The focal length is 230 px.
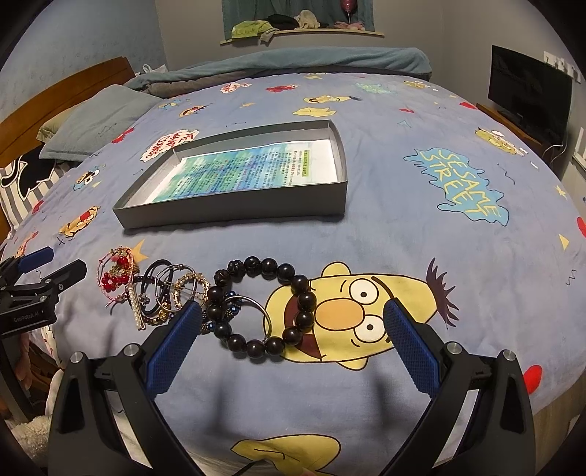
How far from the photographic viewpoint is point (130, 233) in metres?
0.25

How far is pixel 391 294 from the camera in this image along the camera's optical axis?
6.37 inches

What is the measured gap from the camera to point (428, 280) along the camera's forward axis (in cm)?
16.0

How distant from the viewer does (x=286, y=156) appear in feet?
1.02

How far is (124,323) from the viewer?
0.592 ft

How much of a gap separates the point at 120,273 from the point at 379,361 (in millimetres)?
286

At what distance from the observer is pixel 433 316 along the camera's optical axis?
14.3 cm

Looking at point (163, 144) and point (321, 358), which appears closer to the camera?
point (321, 358)

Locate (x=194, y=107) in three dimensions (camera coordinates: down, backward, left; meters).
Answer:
(-0.518, -0.710, 0.371)

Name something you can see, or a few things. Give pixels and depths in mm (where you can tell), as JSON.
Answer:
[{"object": "black bead bracelet", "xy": [261, 307]}, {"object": "black TV", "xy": [526, 95]}, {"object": "shallow grey box", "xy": [234, 208], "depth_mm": 215}]

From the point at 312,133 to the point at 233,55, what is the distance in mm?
2263

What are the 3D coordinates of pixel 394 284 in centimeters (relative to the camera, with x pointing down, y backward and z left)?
(3.6, -16.6, -8.4)

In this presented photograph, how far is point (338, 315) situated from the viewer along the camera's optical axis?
163 millimetres

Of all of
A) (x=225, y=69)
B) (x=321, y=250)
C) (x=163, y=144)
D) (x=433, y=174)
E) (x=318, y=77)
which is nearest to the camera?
(x=321, y=250)

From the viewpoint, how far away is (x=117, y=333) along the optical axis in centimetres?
17.2

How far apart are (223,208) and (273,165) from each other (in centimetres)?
11.7

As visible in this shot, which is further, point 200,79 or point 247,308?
point 200,79

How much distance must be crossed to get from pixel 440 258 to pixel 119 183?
0.57 metres
